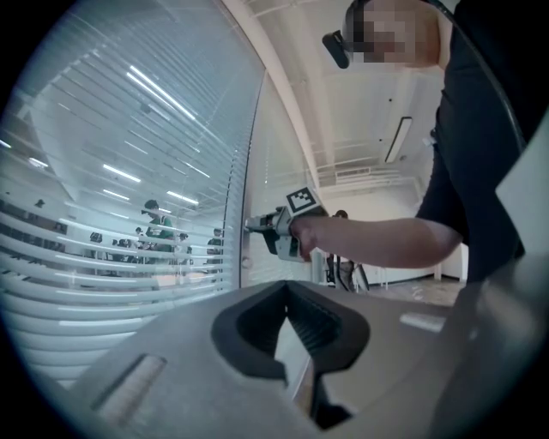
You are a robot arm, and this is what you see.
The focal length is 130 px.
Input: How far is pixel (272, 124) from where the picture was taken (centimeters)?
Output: About 69.4 centimeters
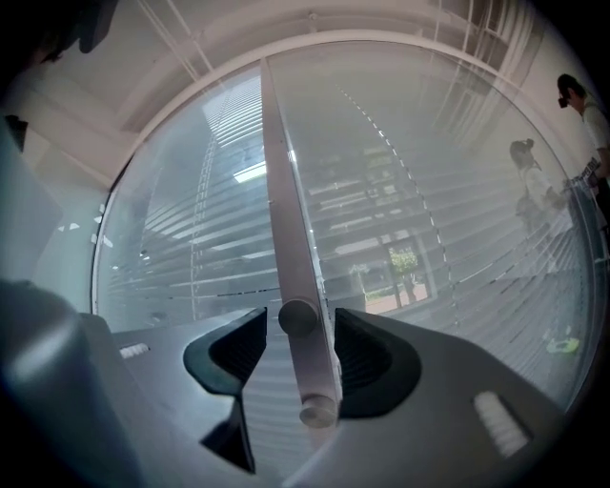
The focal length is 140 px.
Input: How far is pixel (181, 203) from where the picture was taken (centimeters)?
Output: About 23.6 centimeters
